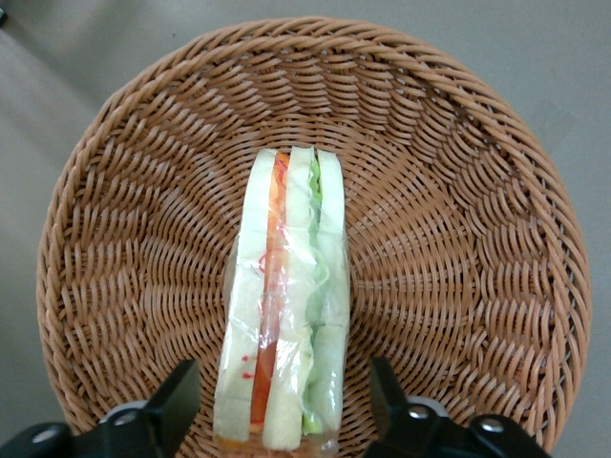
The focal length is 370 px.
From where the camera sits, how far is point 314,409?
4.97 inches

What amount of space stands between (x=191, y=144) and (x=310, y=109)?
0.261 feet

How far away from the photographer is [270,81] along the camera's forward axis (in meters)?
0.210

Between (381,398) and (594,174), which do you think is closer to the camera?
(381,398)

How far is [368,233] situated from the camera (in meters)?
0.230

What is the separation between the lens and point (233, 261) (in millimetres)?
170

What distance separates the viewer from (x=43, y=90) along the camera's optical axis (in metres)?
0.275

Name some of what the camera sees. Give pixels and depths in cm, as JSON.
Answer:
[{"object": "sandwich", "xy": [286, 305], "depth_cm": 14.5}]

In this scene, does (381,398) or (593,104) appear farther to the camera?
(593,104)

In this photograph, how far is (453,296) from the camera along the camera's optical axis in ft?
0.732

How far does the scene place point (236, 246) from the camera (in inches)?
6.95

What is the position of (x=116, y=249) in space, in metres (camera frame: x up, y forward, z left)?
(-0.010, 0.242, 0.126)

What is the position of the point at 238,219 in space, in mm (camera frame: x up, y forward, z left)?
(9, 234, 44)

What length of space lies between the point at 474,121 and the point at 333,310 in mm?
115

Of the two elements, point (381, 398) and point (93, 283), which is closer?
point (381, 398)

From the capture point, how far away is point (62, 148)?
0.901ft

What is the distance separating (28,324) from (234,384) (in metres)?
0.244

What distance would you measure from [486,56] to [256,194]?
17.2cm
